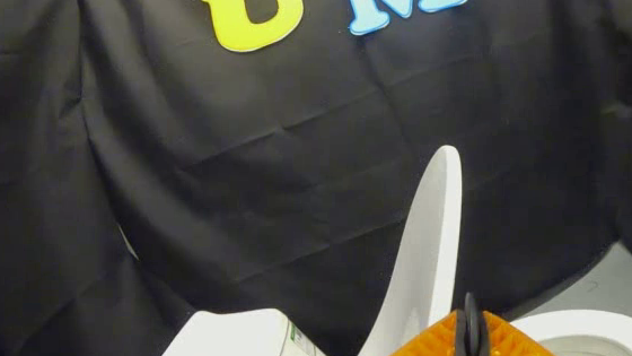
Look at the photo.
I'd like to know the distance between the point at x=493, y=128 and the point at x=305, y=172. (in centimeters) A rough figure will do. 57
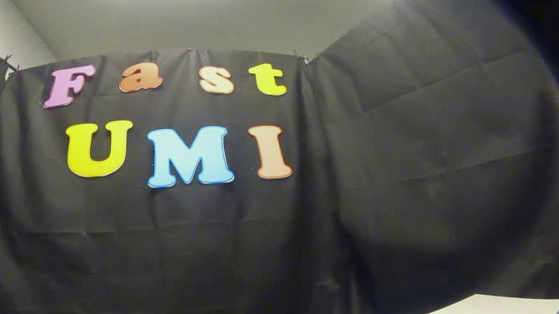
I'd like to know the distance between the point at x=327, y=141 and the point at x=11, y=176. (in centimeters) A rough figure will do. 153
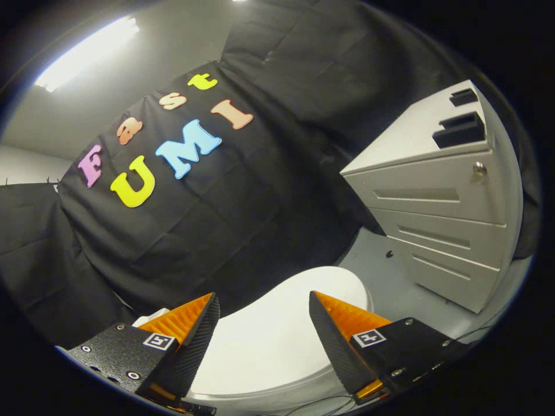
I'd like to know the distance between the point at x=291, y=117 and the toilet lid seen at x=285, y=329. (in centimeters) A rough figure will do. 124
